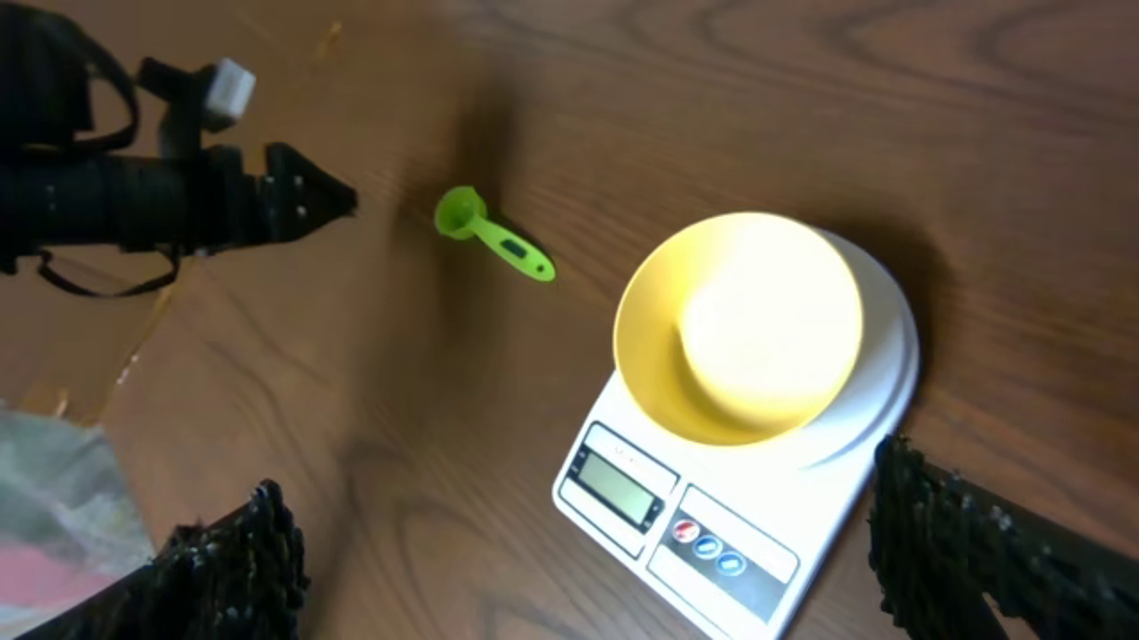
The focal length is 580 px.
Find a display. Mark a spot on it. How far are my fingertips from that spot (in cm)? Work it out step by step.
Where the fingertips would meet: at (562, 529), depth ≈ 9.5 cm
Display: at (598, 477), depth ≈ 35.4 cm
Forward = object depth - fingertip depth = 35.4 - 9.5 = 25.9 cm
Right of the fingertips ≈ 2.1 cm
Down from the fingertips ≈ 6.3 cm
Total distance = sqrt(forward^2 + right^2 + down^2) = sqrt(25.9^2 + 2.1^2 + 6.3^2) = 26.7 cm
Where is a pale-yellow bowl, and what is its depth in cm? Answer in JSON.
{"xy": [737, 329], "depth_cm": 31.5}
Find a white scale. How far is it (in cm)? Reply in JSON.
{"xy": [718, 518], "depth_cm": 30.7}
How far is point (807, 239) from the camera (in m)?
0.271
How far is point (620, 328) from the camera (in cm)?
30.9
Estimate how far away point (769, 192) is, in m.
0.382
